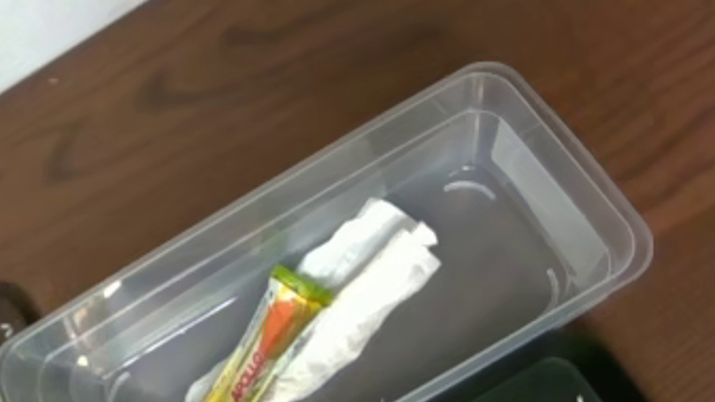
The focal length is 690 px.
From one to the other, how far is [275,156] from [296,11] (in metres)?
0.118

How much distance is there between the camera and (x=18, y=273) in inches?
18.56

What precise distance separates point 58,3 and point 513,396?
1.366 feet

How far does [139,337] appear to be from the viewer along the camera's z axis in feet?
1.398

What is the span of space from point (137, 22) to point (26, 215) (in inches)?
6.96

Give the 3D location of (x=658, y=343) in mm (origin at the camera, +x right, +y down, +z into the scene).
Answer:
(166, 81, 413)

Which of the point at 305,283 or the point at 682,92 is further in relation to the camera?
the point at 682,92

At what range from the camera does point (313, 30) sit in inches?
20.37

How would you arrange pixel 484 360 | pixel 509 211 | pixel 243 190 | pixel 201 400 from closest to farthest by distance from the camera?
pixel 484 360, pixel 201 400, pixel 509 211, pixel 243 190

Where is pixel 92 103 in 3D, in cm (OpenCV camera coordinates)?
(-20.5, -7.7, 51.7)

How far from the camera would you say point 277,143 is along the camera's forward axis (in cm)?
48.7

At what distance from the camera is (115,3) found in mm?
531

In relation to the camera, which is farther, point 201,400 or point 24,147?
point 24,147

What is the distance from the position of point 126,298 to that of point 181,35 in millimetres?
235

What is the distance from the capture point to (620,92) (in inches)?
18.63

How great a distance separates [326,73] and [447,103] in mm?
140

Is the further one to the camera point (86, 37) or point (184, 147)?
point (86, 37)

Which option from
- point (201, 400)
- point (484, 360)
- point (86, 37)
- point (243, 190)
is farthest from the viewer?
point (86, 37)

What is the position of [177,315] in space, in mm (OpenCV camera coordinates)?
(-116, 74, 433)

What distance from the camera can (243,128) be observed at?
19.45 inches

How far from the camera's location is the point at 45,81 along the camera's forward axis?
0.529 meters

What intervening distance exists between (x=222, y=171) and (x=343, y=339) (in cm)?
15.5

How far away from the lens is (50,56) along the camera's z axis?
53.1 centimetres
